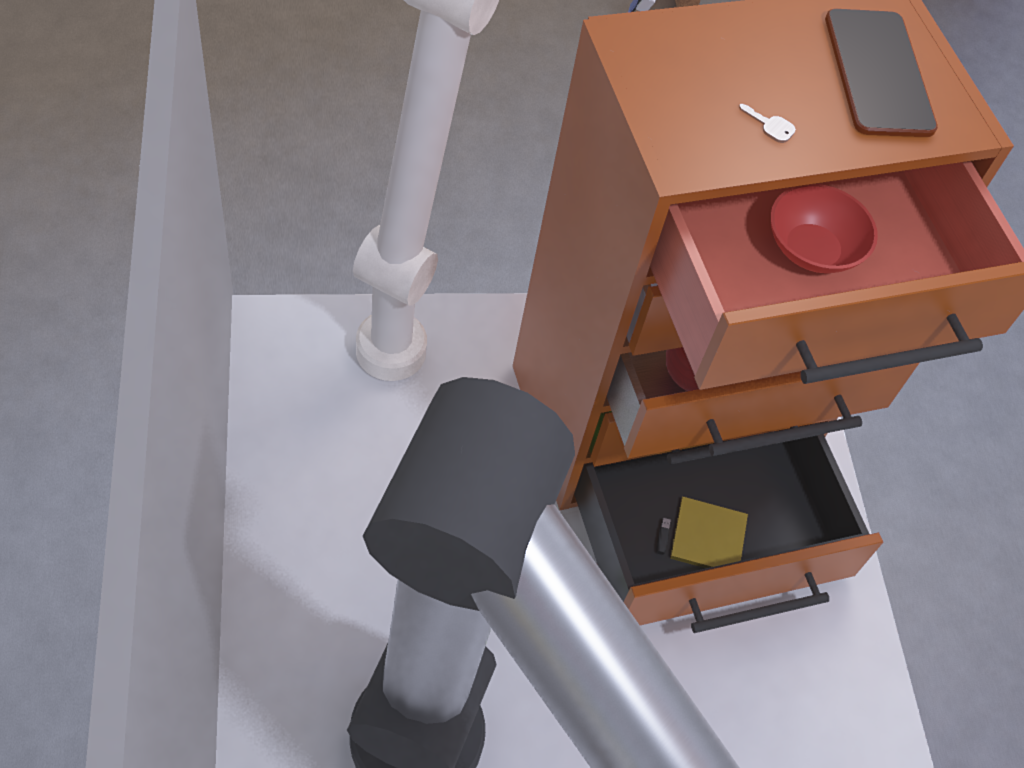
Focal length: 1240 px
Let me know the depth of the bowl near (823, 228). -> about 3.6 ft
Is the key near (772, 125) in excess of 1.4 ft from the lens? Reply YES or NO. -> YES
Compute the depth of the tile near (708, 534) in camera coordinates. -> about 4.5 ft
